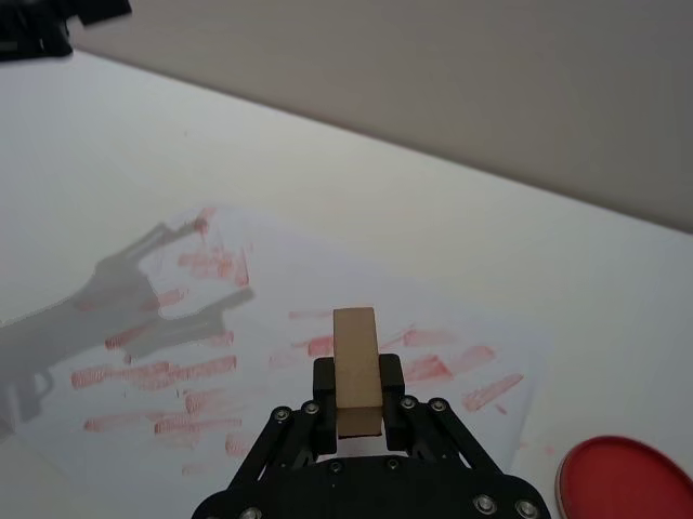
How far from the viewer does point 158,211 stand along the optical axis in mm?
388

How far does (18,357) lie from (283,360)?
0.188 metres

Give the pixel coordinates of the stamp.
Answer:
[354, 344]

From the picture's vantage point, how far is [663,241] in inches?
14.18

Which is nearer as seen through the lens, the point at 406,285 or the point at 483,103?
the point at 406,285

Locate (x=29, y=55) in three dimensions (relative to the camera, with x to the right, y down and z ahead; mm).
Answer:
(-118, -76, 156)

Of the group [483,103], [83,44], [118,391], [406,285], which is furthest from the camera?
[83,44]

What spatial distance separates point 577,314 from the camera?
0.331 metres

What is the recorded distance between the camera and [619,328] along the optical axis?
324mm

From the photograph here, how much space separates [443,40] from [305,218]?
0.205 m

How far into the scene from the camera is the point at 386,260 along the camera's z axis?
347 mm

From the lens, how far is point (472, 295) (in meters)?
0.334

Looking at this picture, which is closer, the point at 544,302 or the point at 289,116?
the point at 544,302

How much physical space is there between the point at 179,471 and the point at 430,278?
0.219 meters

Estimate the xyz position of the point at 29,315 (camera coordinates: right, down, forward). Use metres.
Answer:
(-0.243, 0.043, 0.321)

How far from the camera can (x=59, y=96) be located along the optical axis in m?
0.498

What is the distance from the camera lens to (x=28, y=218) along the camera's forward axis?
0.383 meters

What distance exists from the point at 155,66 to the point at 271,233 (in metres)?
0.394
